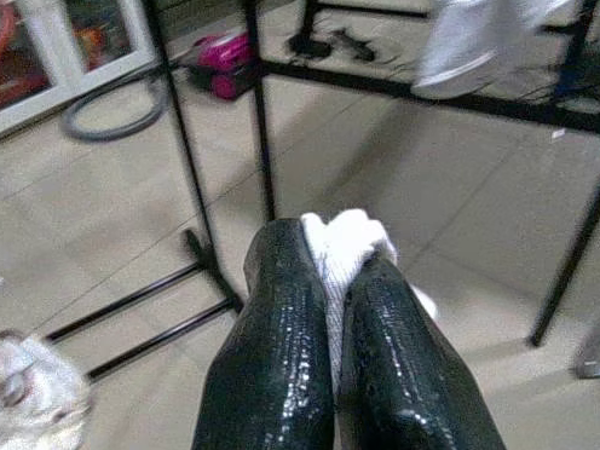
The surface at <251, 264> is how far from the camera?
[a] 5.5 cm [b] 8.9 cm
[b] 8.9 cm
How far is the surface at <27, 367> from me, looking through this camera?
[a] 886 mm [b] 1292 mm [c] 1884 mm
[a] 886 mm
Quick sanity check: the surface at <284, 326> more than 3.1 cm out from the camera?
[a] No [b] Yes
[b] Yes
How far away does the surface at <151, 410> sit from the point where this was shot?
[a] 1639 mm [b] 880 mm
[b] 880 mm
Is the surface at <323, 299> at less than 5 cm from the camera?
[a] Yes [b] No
[b] No
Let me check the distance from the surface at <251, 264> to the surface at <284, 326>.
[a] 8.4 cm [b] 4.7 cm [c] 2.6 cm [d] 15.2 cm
[c] 2.6 cm
